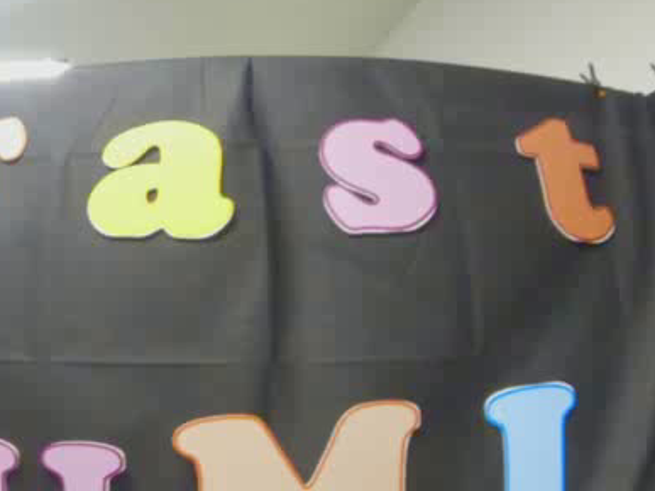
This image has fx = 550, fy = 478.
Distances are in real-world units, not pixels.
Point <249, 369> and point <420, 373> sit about 10.4 inches from each other.
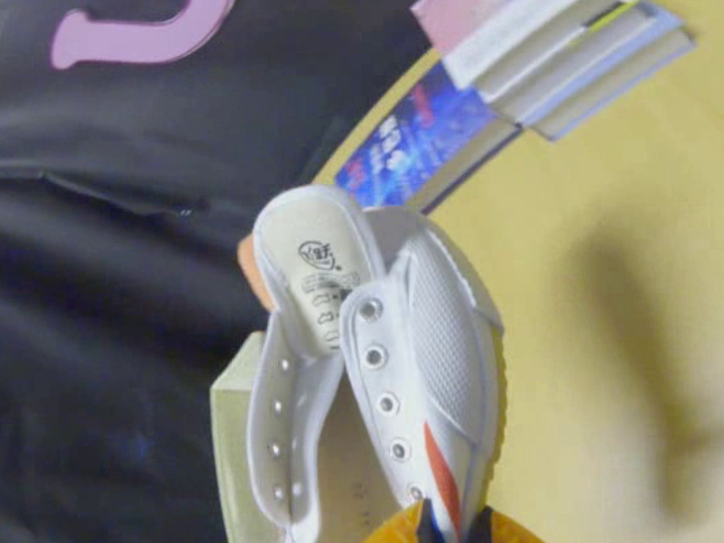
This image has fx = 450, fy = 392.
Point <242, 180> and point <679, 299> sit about 33.9 inches from each other.
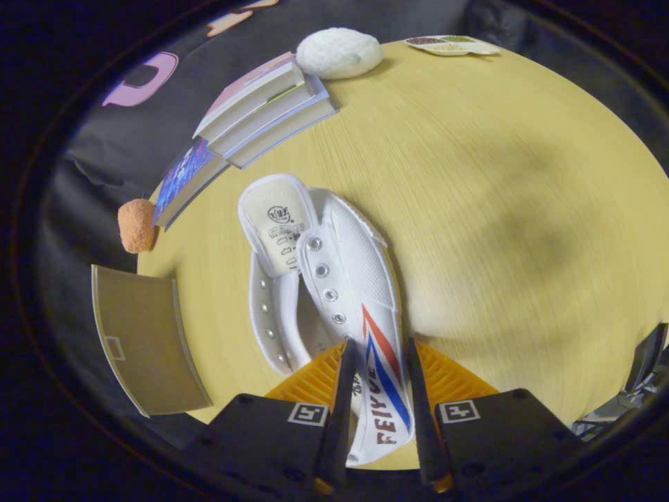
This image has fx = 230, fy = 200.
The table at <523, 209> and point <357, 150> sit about 7.1 inches from each other.
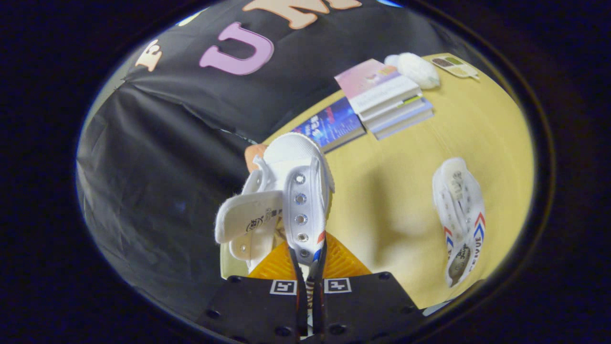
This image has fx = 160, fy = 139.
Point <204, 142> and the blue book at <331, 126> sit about 27.3 inches from each other.
